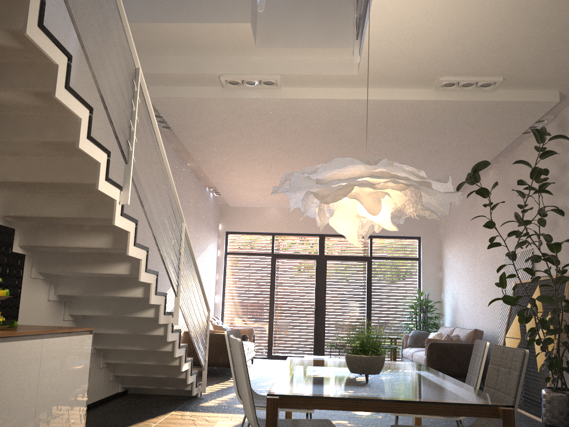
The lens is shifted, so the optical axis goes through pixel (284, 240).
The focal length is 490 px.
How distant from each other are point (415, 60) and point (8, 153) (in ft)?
12.1

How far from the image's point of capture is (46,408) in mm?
3046

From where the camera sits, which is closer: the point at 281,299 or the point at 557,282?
the point at 557,282

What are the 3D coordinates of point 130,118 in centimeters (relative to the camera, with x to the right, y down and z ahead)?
(-106, -84, 339)

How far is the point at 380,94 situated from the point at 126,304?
3.46 meters

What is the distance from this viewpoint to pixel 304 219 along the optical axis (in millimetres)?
11497

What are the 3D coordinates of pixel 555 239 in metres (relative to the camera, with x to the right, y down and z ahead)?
(3.26, -0.01, 5.91)

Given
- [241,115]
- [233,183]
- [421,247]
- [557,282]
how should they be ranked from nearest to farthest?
[557,282], [241,115], [233,183], [421,247]

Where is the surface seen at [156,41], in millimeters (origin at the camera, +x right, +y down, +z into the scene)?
(-1311, -2032, 5036)

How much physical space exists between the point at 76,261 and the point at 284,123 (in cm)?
328

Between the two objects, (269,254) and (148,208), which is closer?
(148,208)

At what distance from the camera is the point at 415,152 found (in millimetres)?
7119

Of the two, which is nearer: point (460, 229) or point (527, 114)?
point (527, 114)

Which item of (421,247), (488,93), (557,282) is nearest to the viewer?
(557,282)

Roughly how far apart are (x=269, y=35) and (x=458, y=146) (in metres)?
3.20

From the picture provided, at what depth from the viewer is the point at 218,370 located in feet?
28.6

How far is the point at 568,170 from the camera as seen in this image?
5.66 meters

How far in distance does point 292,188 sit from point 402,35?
241 centimetres

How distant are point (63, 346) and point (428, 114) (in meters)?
4.60

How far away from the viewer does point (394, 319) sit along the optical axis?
36.8 ft

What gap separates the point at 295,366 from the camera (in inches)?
124

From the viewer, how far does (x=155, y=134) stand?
12.9 ft

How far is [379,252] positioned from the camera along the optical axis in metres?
11.5
